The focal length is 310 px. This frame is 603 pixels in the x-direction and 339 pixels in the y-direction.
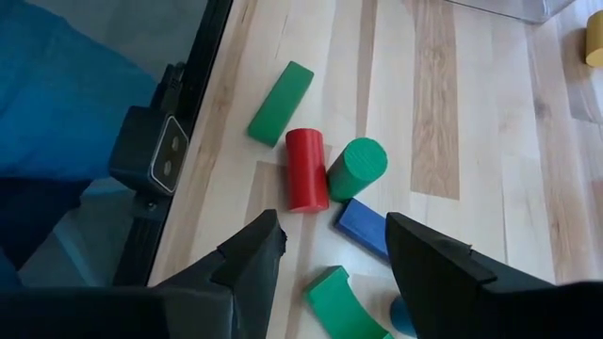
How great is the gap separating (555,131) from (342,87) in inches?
8.80

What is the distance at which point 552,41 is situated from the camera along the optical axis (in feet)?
1.145

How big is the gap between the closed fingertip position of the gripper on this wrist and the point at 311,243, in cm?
12.8

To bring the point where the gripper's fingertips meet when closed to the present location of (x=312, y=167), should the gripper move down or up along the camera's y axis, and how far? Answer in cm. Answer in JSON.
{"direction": "up", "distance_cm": 2.1}

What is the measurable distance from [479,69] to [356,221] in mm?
220

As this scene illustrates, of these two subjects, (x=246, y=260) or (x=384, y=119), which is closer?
(x=246, y=260)

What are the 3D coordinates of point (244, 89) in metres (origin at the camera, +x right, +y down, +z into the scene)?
(-0.053, -0.069, 0.263)

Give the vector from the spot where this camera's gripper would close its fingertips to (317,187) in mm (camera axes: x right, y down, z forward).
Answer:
(-3, -6, 110)

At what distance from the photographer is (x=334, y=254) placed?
232 millimetres

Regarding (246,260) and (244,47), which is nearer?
(246,260)

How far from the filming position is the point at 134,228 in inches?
8.36

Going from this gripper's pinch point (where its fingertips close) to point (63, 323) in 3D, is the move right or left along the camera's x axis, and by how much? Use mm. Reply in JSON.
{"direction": "left", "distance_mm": 40}

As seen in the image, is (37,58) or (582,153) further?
(37,58)

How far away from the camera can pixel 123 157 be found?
175 millimetres

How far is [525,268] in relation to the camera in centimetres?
25.5

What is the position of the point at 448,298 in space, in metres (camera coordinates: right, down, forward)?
(0.031, 0.028, 0.068)

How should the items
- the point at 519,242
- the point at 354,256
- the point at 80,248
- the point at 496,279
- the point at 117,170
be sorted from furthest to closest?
1. the point at 80,248
2. the point at 519,242
3. the point at 354,256
4. the point at 117,170
5. the point at 496,279

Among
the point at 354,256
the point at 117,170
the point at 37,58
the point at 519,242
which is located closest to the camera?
the point at 117,170

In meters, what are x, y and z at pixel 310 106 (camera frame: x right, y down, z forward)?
(0.003, -0.056, 0.269)

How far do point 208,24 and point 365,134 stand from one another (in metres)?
0.172

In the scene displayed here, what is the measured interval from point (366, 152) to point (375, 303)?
0.375 ft

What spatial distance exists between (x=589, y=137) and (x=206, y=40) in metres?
0.390

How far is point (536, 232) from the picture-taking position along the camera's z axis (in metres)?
0.268

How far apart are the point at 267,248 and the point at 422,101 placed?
256 mm

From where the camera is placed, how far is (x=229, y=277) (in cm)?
6.2

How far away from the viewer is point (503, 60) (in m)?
0.326

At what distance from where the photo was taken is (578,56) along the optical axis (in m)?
0.348
